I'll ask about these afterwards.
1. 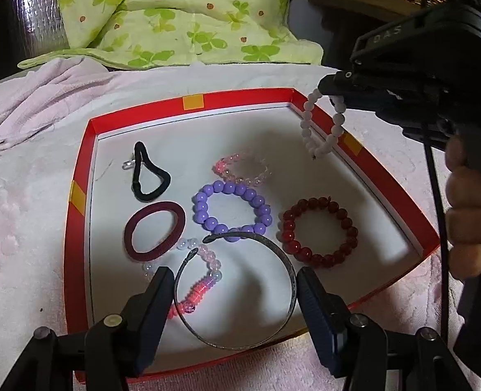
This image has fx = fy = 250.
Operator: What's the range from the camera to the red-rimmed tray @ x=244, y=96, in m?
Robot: 0.305 meters
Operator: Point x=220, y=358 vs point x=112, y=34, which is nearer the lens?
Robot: point x=220, y=358
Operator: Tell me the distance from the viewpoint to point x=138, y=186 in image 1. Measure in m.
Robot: 0.202 meters
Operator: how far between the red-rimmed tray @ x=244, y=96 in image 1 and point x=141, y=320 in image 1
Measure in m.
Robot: 0.288 meters
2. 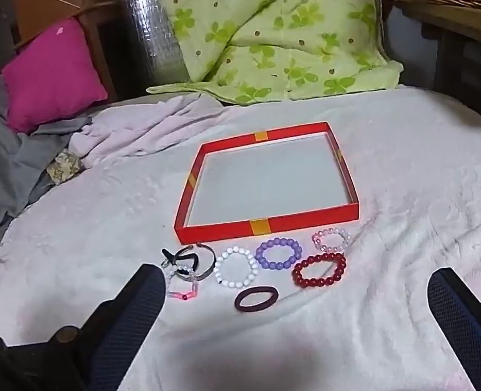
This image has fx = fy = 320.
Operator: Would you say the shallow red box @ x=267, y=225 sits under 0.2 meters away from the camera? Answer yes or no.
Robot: no
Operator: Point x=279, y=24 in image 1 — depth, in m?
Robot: 0.689 meters
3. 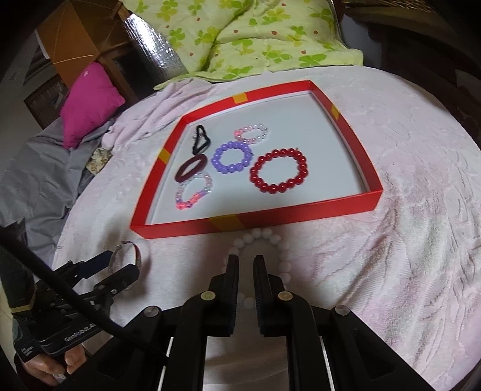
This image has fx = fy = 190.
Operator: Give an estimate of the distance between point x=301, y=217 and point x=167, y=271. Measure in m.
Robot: 0.148 meters
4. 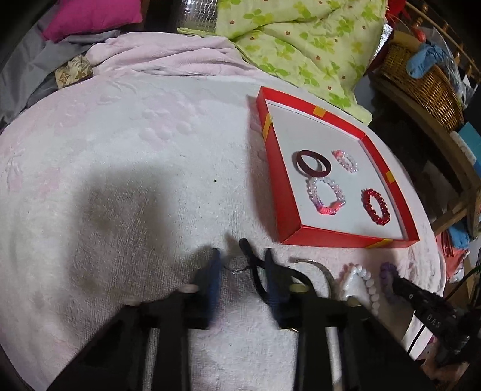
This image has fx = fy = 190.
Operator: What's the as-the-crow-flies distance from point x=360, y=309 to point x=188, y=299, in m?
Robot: 0.081 meters
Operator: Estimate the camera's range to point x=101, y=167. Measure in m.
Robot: 0.132 meters
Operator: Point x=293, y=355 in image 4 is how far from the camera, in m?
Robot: 0.100 meters
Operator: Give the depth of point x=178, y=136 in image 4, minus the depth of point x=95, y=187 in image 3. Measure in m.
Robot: -0.242 meters
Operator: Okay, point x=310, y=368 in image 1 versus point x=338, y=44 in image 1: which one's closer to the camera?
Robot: point x=310, y=368 in image 1
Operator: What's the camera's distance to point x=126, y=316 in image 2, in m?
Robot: 0.086 meters
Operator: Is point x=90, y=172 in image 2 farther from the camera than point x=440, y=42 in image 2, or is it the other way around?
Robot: point x=440, y=42 in image 2
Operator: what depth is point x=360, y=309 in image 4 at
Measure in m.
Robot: 0.062 meters
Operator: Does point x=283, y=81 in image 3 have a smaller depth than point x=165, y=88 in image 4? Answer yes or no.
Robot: no
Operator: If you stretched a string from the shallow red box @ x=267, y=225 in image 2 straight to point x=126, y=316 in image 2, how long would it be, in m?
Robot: 0.353 meters
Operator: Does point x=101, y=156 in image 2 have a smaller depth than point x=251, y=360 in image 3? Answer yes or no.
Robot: no
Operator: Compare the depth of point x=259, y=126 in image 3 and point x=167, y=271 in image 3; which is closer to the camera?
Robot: point x=167, y=271 in image 3
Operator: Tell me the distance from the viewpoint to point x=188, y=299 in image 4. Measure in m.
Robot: 0.076 meters
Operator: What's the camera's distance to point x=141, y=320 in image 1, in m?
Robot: 0.076 meters
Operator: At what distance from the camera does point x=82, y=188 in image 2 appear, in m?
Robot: 0.726 meters
